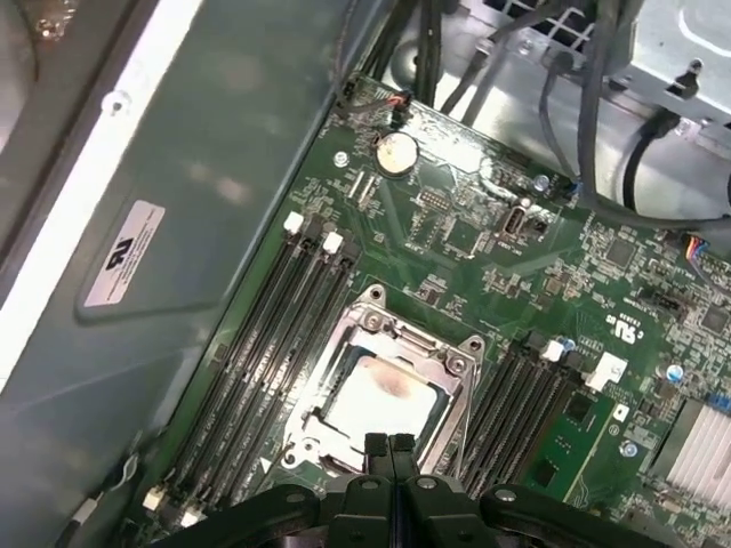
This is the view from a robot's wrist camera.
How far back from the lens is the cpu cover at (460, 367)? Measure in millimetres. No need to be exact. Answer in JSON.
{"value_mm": 220}
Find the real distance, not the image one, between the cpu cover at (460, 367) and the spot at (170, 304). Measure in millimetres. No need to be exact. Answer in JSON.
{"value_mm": 134}
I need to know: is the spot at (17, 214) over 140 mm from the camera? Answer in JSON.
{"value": false}
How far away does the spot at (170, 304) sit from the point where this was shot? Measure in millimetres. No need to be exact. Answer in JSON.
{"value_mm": 164}
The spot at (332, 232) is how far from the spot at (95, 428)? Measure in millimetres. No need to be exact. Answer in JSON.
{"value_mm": 130}
